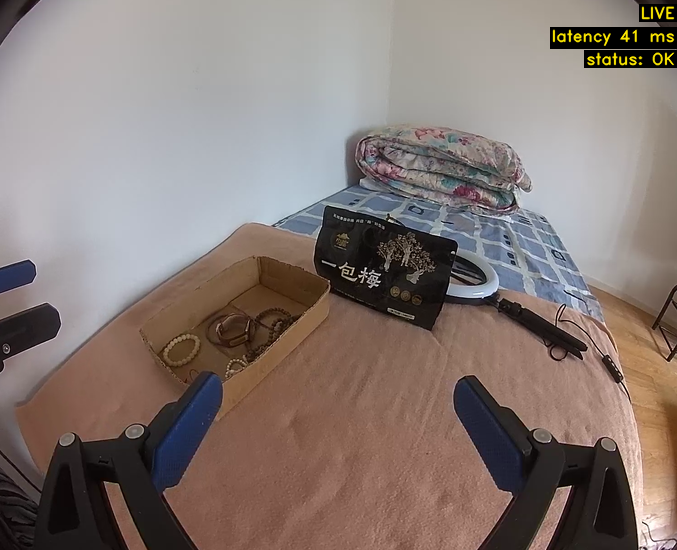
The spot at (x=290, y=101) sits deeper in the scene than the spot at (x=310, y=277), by 264mm.
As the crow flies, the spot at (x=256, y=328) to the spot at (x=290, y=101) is 675mm.
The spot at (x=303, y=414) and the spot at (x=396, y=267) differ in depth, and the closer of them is the spot at (x=303, y=414).
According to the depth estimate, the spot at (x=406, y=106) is 1352mm from the camera.
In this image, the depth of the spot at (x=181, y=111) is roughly 429mm.
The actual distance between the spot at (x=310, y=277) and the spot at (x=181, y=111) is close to 435mm.
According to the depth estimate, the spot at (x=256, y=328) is 413mm from the camera.
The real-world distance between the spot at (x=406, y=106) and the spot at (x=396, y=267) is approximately 1347mm.
